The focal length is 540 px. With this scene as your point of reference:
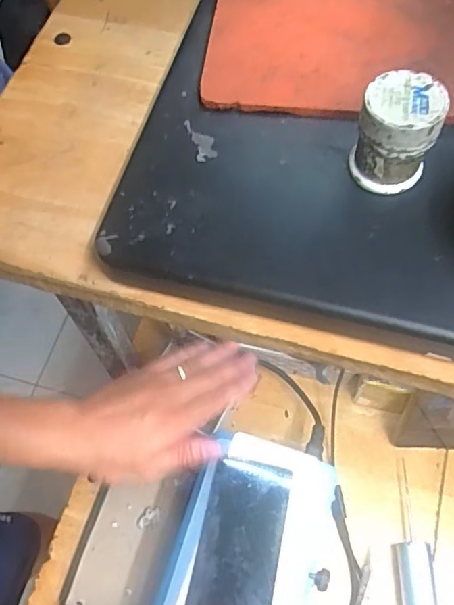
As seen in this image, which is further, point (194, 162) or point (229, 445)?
point (229, 445)

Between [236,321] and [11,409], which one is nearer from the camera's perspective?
[236,321]

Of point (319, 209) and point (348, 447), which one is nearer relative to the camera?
point (319, 209)

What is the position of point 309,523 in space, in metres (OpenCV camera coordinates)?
(0.072, 0.194, 0.465)

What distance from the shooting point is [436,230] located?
0.810 feet

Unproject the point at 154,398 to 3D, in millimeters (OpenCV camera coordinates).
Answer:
(-62, 82, 454)

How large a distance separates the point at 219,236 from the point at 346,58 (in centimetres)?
12.2

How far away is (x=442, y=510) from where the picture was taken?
57.1 cm

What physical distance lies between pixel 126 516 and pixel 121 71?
17.79 inches

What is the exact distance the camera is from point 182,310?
0.260 m

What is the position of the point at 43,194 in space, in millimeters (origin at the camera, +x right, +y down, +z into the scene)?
(-100, -59, 293)

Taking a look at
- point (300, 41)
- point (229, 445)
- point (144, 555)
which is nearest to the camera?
point (300, 41)

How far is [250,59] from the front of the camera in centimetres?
29.2

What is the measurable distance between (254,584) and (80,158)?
35.3cm

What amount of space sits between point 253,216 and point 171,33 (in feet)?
0.525

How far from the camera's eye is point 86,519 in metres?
0.585

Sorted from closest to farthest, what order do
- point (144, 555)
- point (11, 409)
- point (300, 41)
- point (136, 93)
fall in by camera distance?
point (300, 41)
point (136, 93)
point (11, 409)
point (144, 555)

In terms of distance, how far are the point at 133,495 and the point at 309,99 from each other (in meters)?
0.468

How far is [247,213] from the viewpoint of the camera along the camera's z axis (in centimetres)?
26.0

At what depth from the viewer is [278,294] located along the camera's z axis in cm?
24.2

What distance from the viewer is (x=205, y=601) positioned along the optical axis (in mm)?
429

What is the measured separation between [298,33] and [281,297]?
15.3 cm

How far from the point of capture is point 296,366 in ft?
2.032
